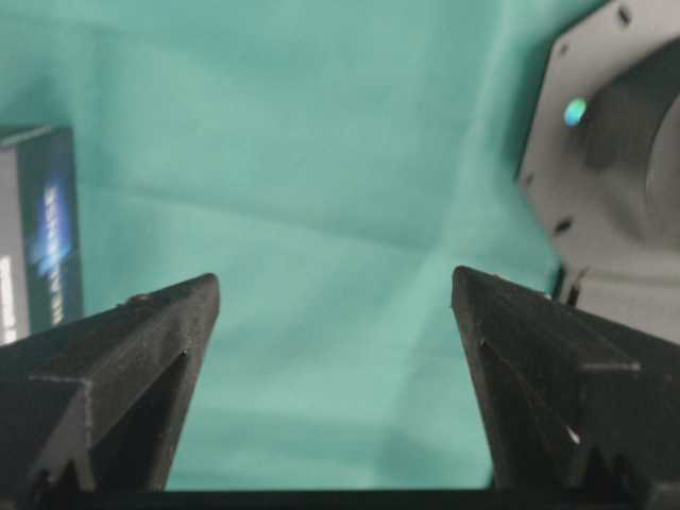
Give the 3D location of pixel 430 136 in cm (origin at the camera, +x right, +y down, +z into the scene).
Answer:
(6.1, -8.2, 44.6)

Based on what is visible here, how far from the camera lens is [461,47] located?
1.413 ft

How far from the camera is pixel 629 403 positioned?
82 mm

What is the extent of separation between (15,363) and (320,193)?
36.5 centimetres

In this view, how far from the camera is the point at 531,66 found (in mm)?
434

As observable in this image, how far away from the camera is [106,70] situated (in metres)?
0.425

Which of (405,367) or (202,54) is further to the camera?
(405,367)

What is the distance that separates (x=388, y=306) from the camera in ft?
1.571

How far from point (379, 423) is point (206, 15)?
0.302m

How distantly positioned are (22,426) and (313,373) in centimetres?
41.6

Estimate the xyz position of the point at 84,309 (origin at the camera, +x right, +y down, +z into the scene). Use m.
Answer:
(-0.171, 0.031, 0.470)

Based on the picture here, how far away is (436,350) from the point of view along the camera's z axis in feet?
1.606

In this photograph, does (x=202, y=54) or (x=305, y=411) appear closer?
(x=202, y=54)

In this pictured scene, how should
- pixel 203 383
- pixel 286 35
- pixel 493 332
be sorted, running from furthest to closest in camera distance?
pixel 203 383, pixel 286 35, pixel 493 332

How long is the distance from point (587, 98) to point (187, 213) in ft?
0.852

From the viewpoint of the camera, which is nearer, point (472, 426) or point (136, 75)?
point (136, 75)

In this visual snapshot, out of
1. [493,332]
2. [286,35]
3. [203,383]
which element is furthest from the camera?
[203,383]

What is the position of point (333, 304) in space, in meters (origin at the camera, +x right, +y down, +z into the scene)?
(-0.002, 0.028, 0.477)

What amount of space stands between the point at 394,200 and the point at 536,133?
98 mm

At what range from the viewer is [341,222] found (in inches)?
18.12

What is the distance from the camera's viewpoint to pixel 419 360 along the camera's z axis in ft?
1.613

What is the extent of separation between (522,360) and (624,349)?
0.052ft

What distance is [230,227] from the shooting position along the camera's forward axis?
18.03 inches
